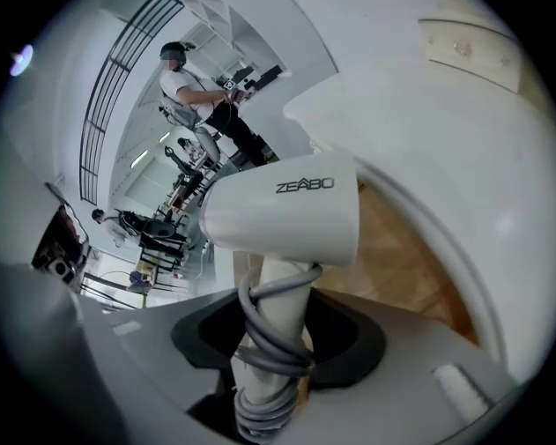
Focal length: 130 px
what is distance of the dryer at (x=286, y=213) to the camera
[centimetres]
The depth is 7.2 centimetres.

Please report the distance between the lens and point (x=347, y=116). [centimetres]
Its depth is about 10.4 centimetres.

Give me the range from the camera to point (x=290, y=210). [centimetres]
It's roughly 7.1 centimetres from the lens.

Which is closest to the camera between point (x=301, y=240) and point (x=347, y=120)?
Point (x=301, y=240) is closer to the camera.

